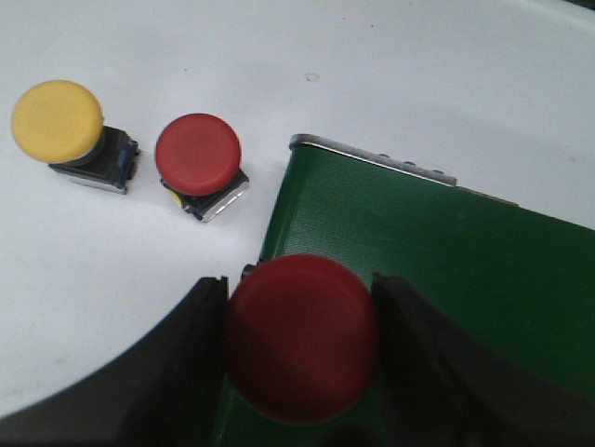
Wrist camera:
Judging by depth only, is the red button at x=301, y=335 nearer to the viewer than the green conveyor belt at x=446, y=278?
yes
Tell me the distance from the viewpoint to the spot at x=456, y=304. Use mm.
207 millimetres
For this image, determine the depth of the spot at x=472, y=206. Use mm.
217 millimetres
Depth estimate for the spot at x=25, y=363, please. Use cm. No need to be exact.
25 centimetres
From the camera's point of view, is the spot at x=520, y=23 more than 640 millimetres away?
no
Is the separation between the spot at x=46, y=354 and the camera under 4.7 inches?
no
